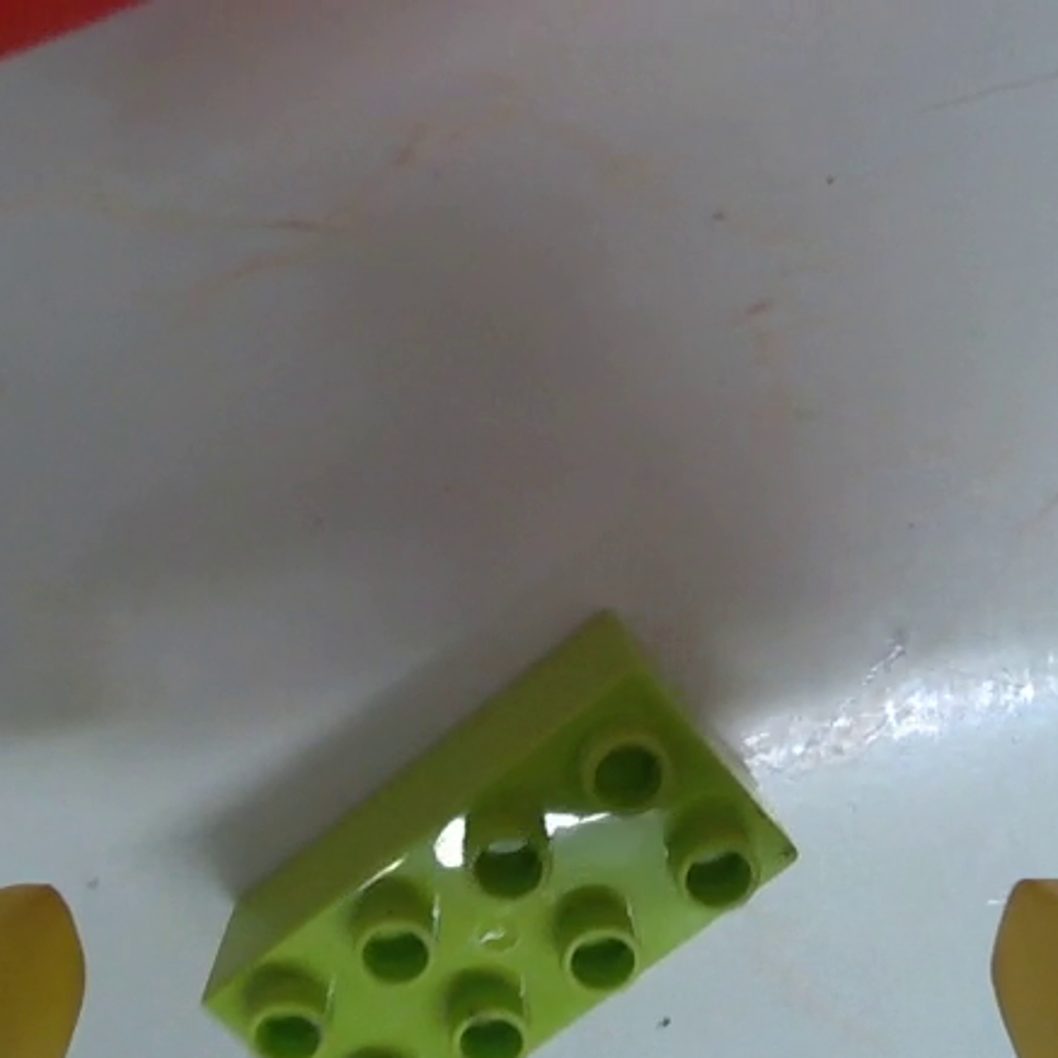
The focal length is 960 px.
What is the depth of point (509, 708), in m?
0.112
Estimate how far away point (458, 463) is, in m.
0.110
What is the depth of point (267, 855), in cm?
12.3
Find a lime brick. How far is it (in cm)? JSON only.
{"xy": [507, 921], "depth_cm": 10.5}
